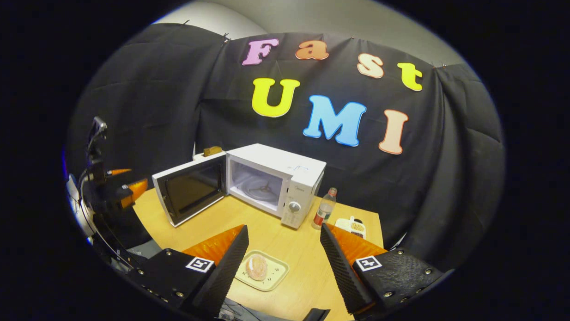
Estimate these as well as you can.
* **the door at <191, 189> range from camera (centimetres):** 44.7
* **measured depth of the bottle at <325, 208> (centimetres):** 53.2
* **camera-to-small plate at <275, 275> distance (centimetres):** 30.9
* **farther object (the pale bun at <257, 267> | the spot at pixel <223, 261>):** pale bun at <257, 267>
* **farther from lens, the spot at pixel <391, 224> or the spot at pixel <275, 248>:** spot at pixel <391, 224>
* **the spot at pixel <331, 143> depth (from camera) (centimetres):** 84.7
